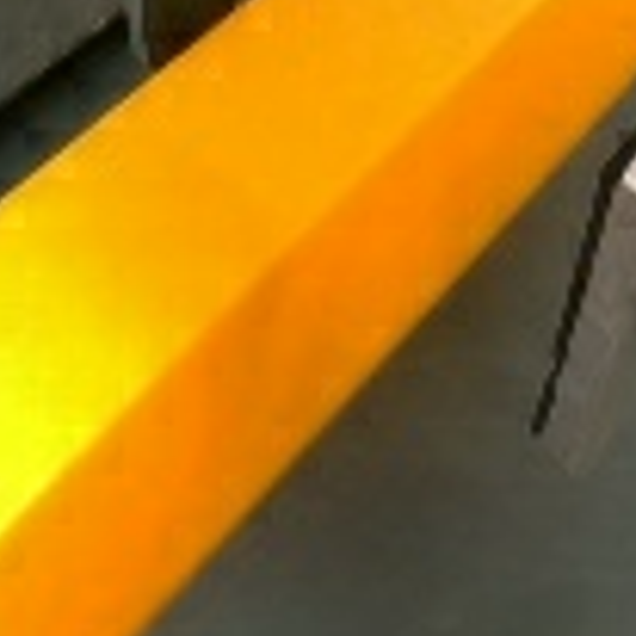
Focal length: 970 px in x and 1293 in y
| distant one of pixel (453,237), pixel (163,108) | Pixel (453,237) |
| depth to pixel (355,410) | 167 mm |
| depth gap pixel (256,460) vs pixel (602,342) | 25 mm |
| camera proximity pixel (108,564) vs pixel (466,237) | Pixel (108,564) |
